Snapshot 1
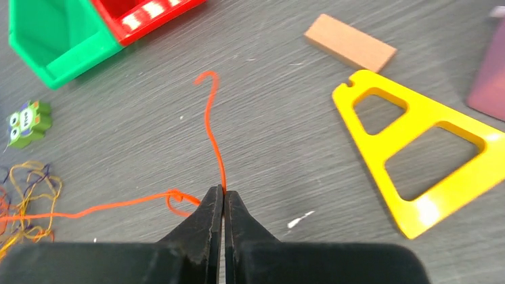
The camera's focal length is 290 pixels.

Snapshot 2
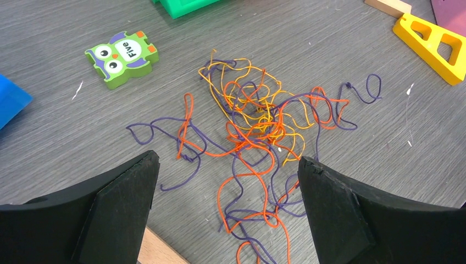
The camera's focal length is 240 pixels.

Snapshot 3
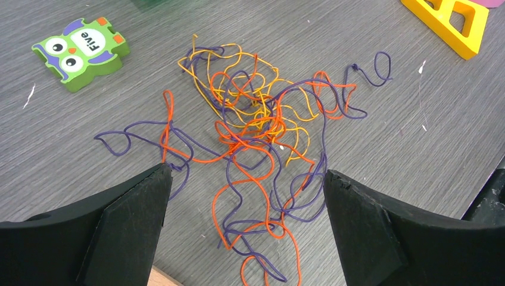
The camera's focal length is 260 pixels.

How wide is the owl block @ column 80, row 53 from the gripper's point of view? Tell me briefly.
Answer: My estimate is 6.9 centimeters.
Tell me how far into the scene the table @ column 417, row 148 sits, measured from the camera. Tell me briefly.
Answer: Roughly 30.0 centimeters from the viewpoint.
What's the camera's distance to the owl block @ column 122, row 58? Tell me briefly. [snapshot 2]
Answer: The camera is 26.8 centimeters from the owl block @ column 122, row 58.
